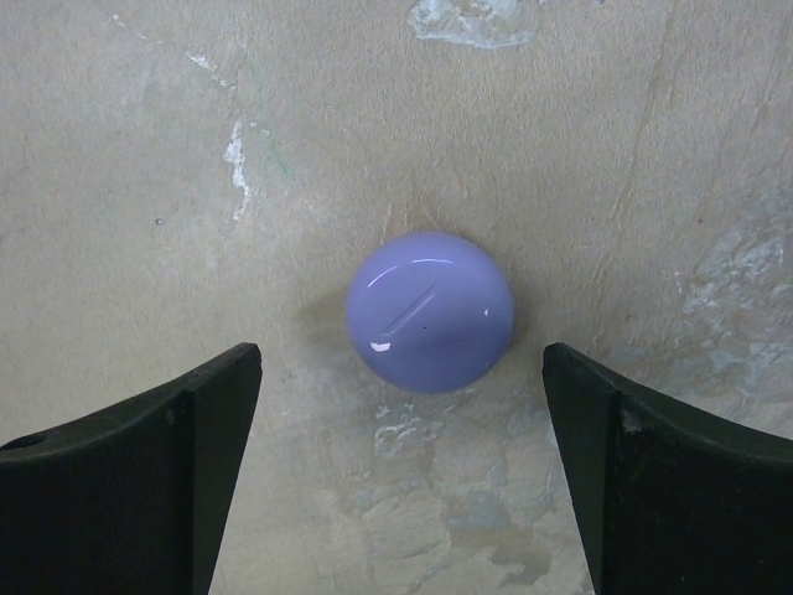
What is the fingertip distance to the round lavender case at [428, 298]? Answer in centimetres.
2
